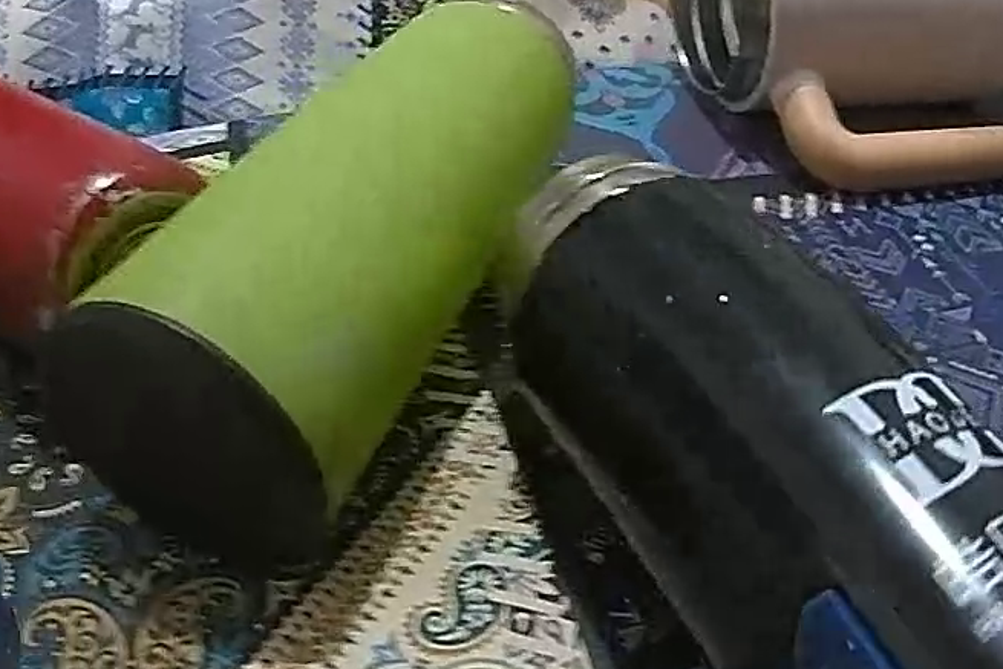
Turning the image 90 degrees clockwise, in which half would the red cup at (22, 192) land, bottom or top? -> Top.
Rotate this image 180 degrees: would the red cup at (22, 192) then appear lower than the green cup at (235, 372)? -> Yes.
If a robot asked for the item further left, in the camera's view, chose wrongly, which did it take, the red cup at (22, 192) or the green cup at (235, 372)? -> The green cup.
